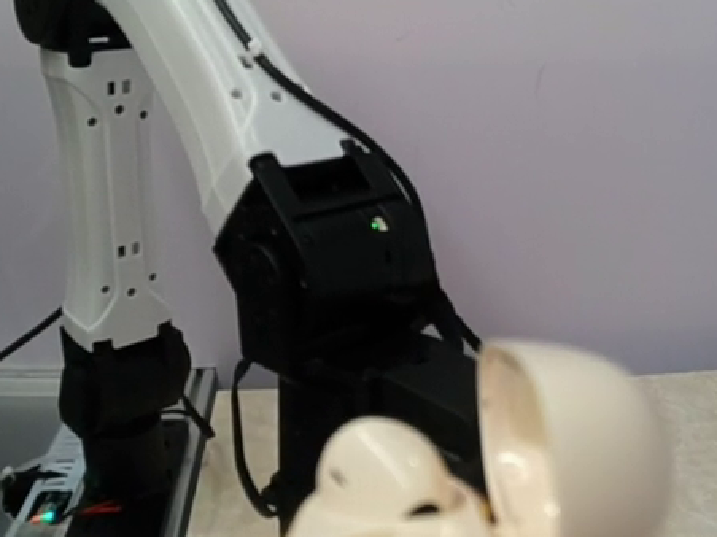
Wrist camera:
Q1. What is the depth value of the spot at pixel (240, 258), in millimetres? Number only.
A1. 329

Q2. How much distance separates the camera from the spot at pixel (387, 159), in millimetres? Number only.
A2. 361

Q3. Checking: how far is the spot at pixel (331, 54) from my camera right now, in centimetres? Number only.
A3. 73.1

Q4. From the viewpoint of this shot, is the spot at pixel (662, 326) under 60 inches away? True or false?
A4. True

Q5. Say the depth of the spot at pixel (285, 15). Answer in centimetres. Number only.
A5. 71.6

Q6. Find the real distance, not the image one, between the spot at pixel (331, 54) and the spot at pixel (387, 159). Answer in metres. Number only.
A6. 0.399

